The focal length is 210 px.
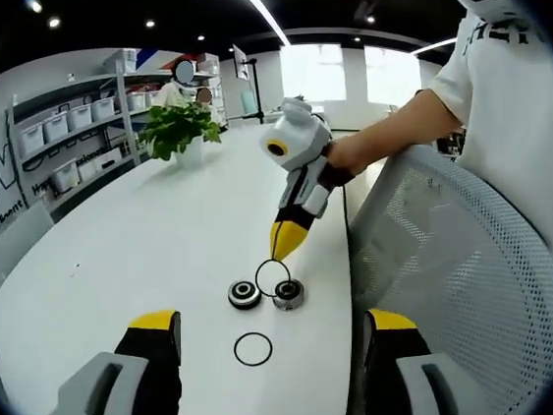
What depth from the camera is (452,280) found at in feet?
0.438

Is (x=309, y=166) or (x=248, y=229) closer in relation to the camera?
(x=309, y=166)

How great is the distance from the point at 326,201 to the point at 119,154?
2774mm

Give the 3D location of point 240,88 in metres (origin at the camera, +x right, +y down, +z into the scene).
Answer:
(-0.981, -3.204, 4.862)

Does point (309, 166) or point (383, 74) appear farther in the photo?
point (383, 74)

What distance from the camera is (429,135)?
24.0 cm

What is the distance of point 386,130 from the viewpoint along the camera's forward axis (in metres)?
0.262

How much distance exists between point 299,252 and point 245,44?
5.927 metres

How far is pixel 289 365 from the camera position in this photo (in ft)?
0.569

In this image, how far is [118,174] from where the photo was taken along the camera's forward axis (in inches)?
84.20

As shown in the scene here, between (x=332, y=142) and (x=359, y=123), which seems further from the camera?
(x=359, y=123)

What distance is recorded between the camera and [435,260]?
16.6 cm

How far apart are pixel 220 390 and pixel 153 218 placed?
18.22 inches

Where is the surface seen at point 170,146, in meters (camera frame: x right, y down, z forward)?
(-0.441, -0.260, 0.761)

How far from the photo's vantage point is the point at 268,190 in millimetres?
550

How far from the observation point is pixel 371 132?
27.0cm

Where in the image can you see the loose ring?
[253,349]

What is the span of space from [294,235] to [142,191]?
0.723 m
